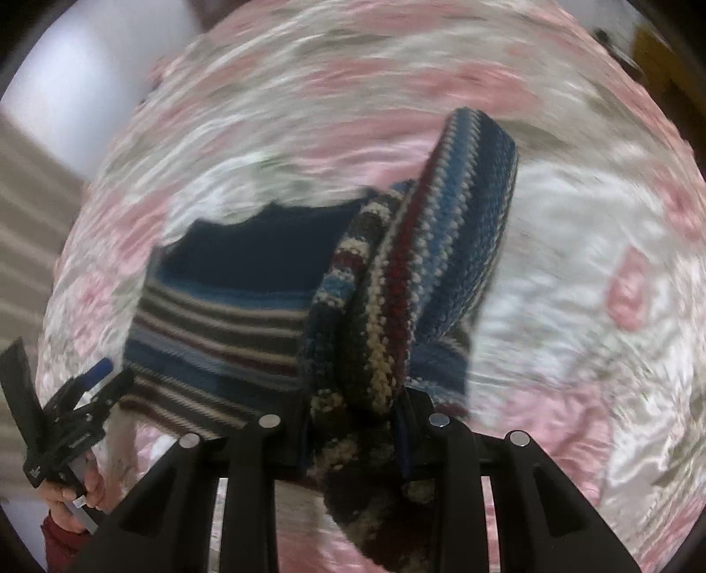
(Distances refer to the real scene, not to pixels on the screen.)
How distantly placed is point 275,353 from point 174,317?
0.532ft

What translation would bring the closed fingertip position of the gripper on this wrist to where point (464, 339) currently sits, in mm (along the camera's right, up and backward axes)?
(92, 4, -81)

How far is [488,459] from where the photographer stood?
0.061m

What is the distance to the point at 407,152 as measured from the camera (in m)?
0.278

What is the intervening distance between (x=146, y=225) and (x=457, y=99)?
1.763 ft

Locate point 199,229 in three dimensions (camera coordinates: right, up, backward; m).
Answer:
(-0.202, 0.093, -0.307)

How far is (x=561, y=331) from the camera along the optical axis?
18.6 cm

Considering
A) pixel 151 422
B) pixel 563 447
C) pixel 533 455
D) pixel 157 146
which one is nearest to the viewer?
pixel 533 455

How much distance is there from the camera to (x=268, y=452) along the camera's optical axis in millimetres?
64

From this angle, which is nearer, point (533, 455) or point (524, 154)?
point (533, 455)

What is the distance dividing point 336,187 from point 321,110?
0.574 feet

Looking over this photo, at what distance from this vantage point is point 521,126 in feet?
0.809

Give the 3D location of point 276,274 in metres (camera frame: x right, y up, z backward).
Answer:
(-0.077, 0.026, -0.267)

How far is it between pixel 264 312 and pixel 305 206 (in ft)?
0.429

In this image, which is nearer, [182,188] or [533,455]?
[533,455]

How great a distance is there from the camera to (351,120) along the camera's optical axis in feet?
1.060

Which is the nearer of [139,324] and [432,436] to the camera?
[432,436]

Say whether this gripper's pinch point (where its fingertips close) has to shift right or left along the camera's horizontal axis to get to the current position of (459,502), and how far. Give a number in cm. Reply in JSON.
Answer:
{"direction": "right", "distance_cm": 2.2}

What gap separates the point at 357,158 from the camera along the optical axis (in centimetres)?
29.3

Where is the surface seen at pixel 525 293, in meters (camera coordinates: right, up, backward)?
(0.155, 0.006, -0.208)

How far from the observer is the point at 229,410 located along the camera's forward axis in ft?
0.785

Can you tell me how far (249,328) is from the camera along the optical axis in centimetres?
25.4

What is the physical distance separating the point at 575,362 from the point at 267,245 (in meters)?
0.332

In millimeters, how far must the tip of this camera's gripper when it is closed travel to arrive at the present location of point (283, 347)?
126

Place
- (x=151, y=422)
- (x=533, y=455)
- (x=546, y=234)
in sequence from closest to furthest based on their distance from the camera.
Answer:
1. (x=533, y=455)
2. (x=546, y=234)
3. (x=151, y=422)

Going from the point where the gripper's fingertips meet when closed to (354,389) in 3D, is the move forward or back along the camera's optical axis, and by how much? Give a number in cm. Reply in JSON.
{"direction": "back", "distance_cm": 4.3}

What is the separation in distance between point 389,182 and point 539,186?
6.69 inches
